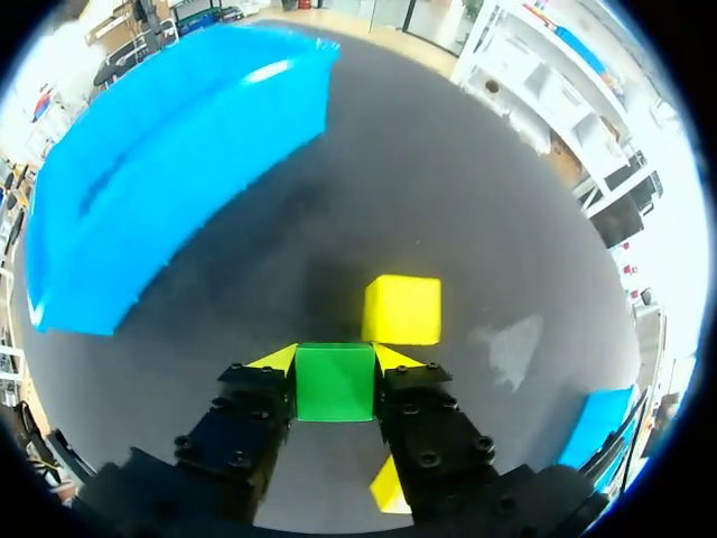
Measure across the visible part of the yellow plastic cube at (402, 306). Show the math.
Real size ≈ 3.0 cm
Edge pixels: (401, 344), (403, 275)
Size in the image = √((403 - 401)² + (344 - 275)²) = 69 px
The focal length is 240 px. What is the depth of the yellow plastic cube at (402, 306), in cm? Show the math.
Distance = focal length × real size / size in the image = 240 × 3.0 / 69 = 10.4 cm
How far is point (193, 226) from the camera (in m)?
0.121
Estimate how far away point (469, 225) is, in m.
0.146
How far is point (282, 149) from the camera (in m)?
0.140
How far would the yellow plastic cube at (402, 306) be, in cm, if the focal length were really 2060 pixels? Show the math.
Distance = focal length × real size / size in the image = 2060 × 3.0 / 69 = 89.6 cm
